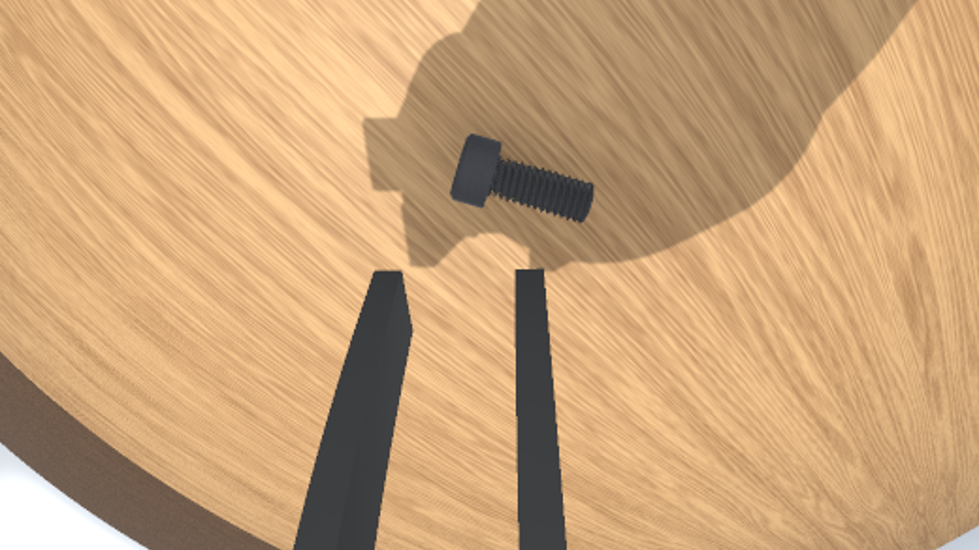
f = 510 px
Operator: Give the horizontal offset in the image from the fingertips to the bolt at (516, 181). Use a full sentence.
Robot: To line the gripper up with the bolt at (516, 181), it needs to move 1.6 cm right.
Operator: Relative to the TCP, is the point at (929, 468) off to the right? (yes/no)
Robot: yes
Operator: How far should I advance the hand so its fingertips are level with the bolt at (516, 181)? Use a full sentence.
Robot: Measured along the approach axis, the fingertips are short of the bolt at (516, 181) by 1.1 cm.
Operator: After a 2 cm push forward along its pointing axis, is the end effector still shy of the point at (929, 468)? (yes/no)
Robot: no
